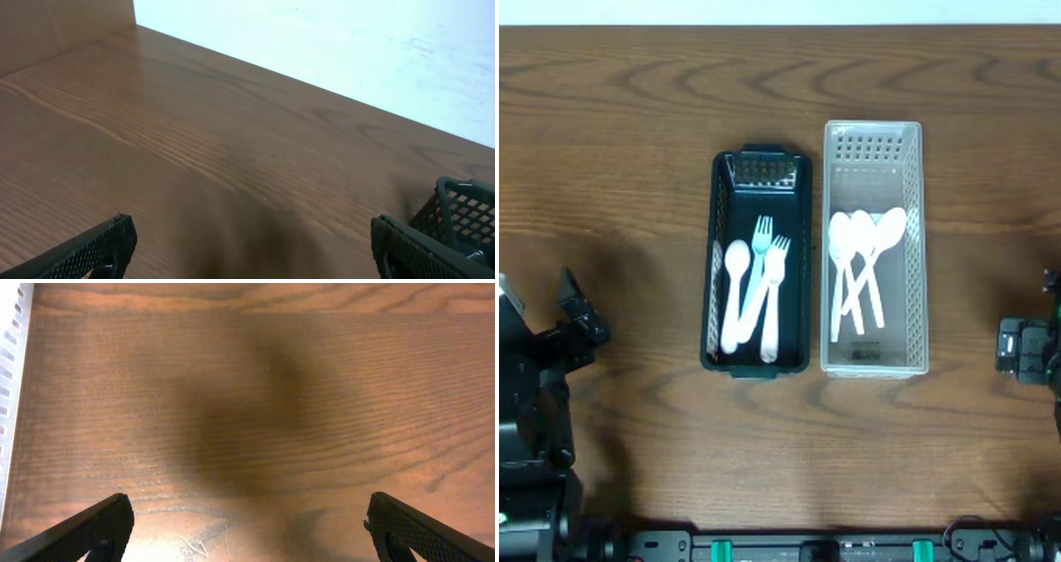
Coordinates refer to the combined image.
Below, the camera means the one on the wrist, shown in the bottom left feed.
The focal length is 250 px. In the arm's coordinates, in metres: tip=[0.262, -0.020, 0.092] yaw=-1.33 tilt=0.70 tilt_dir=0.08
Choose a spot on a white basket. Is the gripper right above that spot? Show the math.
White basket: pixel (11, 399)
Spot straight below the gripper: (227, 501)
Gap right in the picture: about -0.165 m
Gap up in the picture: about 0.073 m
Picture right, in the arm's axes = (cos(yaw), sin(yaw)) = (cos(-1.33), sin(-1.33)) = (0.238, -0.971)
Picture up, in the arm's axes = (-sin(yaw), cos(yaw)) = (0.971, 0.238)
Move = gap right * picture right + gap up * picture up = -0.165 * (0.238, -0.971) + 0.073 * (0.971, 0.238) = (0.032, 0.178) m
Target = tip + move = (0.262, -0.020) + (0.032, 0.178) = (0.294, 0.158) m
Length of the move = sqrt(0.032^2 + 0.178^2) = 0.181 m
Lined up (within 0.02 m)? 0.181 >= 0.02, so no
